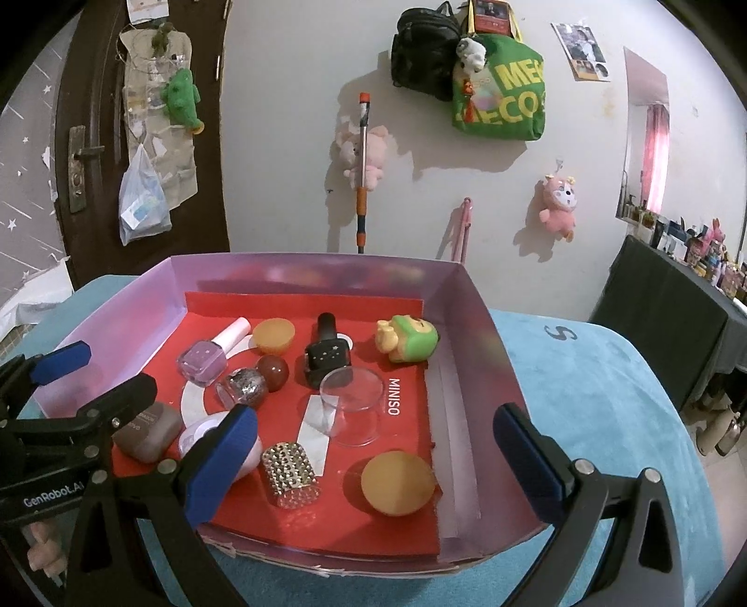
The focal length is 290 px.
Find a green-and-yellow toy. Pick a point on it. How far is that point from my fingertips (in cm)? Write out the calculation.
Where the fingertips would meet: at (377, 403), depth ≈ 12.9 cm
Green-and-yellow toy: at (405, 338), depth ≈ 20.7 cm
Forward = object depth - fingertip depth = 20.7 - 12.9 = 7.8 cm
Right of the fingertips ≈ 2.2 cm
Down from the fingertips ≈ -2.6 cm
Straight-line distance = √(forward² + right² + down²) = √(7.8² + 2.2² + (-2.6)²) = 8.5 cm
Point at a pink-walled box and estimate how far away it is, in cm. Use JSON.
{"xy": [483, 511], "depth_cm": 12.3}
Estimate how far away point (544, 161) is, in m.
0.812
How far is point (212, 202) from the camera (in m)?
1.044
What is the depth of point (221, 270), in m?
0.261
